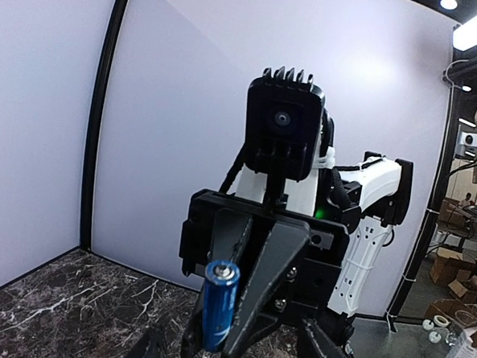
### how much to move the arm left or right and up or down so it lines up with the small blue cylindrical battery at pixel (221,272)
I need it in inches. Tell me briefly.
0.2 inches to the left and 1.3 inches up, roughly.

